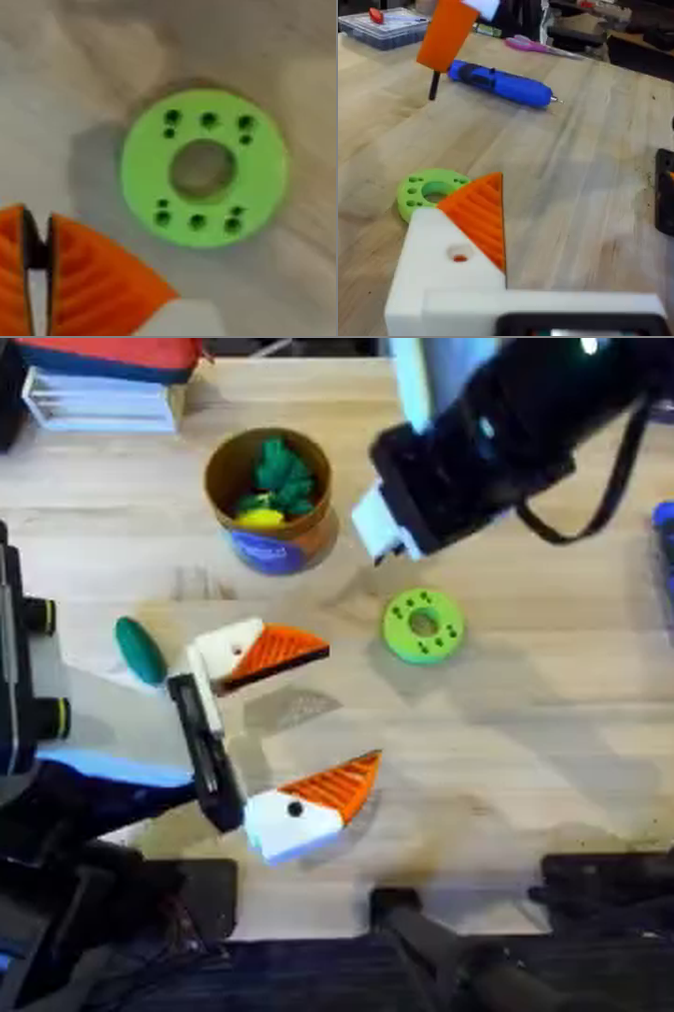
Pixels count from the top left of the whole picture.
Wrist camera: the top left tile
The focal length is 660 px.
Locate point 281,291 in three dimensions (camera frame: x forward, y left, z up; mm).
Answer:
(409, -65, -74)

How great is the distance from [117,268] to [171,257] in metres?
0.24

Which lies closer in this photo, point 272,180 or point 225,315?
point 272,180

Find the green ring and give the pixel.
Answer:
[205, 169]

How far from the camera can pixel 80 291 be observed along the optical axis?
160 mm

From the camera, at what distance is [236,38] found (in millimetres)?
375

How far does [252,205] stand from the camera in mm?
376

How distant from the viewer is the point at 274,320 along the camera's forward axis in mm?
413

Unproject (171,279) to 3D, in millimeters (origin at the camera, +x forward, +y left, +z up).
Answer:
(404, -1, -68)

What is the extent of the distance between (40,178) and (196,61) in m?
0.11

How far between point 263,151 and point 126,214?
8.6cm

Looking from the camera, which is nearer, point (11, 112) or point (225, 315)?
point (11, 112)

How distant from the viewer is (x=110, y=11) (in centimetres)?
36.8

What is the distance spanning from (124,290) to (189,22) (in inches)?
9.33

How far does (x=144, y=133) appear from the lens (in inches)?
14.36

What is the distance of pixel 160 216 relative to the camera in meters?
0.38

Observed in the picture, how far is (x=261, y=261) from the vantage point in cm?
40.4
